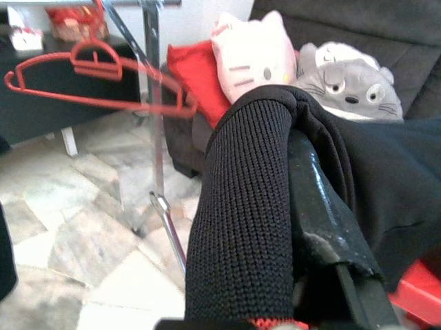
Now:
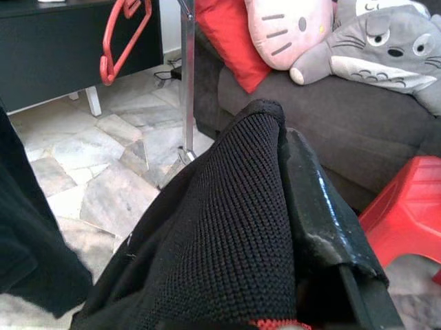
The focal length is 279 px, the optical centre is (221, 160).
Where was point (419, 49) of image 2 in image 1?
[372, 97]
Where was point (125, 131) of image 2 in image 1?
[101, 171]
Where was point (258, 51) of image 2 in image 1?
[227, 97]
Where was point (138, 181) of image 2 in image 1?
[112, 223]
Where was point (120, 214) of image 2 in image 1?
[92, 260]
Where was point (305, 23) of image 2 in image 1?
[270, 72]
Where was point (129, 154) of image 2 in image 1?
[104, 195]
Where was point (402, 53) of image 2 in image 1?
[357, 101]
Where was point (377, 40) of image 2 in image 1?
[334, 88]
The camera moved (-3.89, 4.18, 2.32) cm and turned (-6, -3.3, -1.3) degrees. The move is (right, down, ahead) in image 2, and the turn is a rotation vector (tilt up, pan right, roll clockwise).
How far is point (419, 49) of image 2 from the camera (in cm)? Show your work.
Match in image 1: (372, 97)
Lens distortion: small
Without the rotation = (372, 97) rotated by (6, 3.3, 1.3) degrees = (400, 67)
Parallax in x = 400 − 419 = -19 px
Pixels from centre = 400 − 221 = 179 px
Depth = (focal length × move right − pixels from centre × move ahead) ÷ parallax = (279 × (-3.89) − 179 × 2.32) ÷ (-19) = (-1085.31 − 415.28) ÷ (-19) = -1500.59 ÷ (-19) = 79.0 cm
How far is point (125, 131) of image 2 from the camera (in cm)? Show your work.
Match in image 1: (101, 171)
Lens distortion: small
Without the rotation = (101, 171) rotated by (6, 3.3, 1.3) degrees = (120, 139)
Parallax in y = 139 − 131 = 8 px, too small to triangulate
Depth ≈ 138.9 cm
